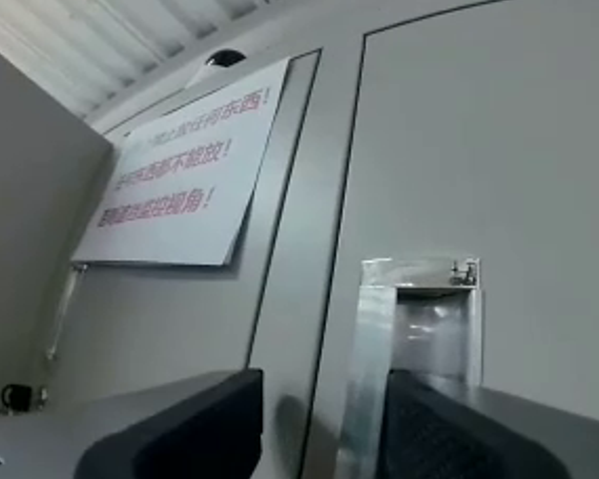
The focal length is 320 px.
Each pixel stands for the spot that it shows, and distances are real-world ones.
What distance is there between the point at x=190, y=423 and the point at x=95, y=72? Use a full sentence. The actual distance between the point at x=190, y=423 and the point at x=95, y=72 is close to 2.296 m.
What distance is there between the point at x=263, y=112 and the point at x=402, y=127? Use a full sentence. The actual distance between the point at x=263, y=112 and the point at x=402, y=127 is close to 0.093 m.
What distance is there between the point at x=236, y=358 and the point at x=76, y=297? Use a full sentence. The actual distance between the point at x=236, y=358 and the point at x=76, y=297 is close to 0.198 m.
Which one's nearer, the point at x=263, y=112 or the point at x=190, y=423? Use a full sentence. Of the point at x=263, y=112 and the point at x=190, y=423, the one in front from the camera's view is the point at x=190, y=423.
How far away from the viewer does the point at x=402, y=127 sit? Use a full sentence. Relative to the camera, the point at x=402, y=127 sits at a depth of 0.128 m.
